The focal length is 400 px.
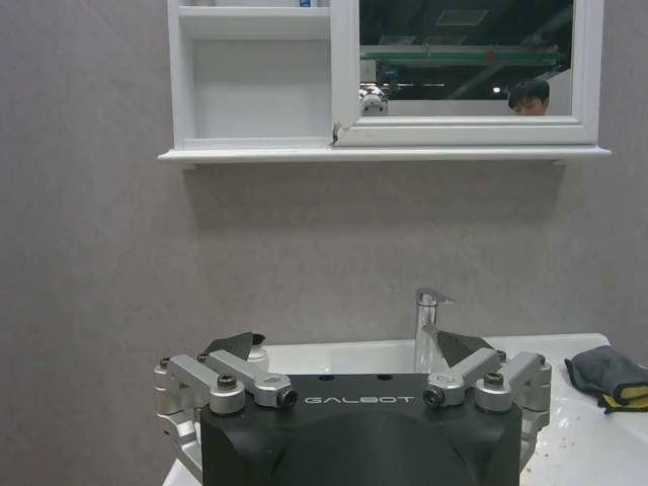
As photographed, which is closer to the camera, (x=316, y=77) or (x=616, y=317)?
(x=316, y=77)

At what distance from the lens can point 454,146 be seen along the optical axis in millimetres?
697

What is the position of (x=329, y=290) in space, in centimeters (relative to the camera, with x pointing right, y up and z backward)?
(0.7, -8.8, -81.6)

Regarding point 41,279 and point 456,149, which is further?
point 41,279

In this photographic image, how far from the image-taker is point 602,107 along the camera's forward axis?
809mm

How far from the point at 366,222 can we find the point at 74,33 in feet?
2.190

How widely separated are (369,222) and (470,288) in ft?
0.845

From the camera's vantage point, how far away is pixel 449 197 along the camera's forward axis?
2.661ft

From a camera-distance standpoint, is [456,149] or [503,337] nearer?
[456,149]

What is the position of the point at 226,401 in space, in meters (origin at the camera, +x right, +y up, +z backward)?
(-0.030, -0.046, -0.117)

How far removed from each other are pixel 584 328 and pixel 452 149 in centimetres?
51.6

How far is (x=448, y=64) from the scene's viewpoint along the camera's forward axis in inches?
28.23

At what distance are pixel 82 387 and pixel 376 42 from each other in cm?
89.0

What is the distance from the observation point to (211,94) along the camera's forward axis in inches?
30.20

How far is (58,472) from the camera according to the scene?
82.5 centimetres

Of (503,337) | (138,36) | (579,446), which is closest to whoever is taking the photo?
(579,446)

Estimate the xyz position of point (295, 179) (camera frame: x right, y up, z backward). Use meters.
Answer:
(-0.062, 0.135, -0.792)

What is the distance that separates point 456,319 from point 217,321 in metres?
0.500

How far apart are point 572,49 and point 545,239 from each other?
1.190ft

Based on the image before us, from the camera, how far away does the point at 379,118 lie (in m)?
0.687

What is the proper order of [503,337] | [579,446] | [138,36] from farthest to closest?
[503,337], [138,36], [579,446]

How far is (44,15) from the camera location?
740 millimetres

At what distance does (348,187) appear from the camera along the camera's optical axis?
799 millimetres
